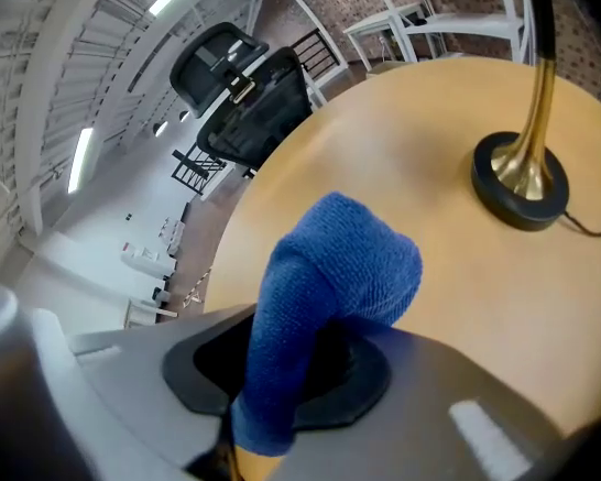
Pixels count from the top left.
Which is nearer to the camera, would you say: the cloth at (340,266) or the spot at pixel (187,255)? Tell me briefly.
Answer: The cloth at (340,266), I think.
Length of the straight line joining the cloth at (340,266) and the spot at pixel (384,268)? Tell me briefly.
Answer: Estimated: 1.0 inches.
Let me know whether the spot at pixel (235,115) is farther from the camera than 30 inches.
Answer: nope
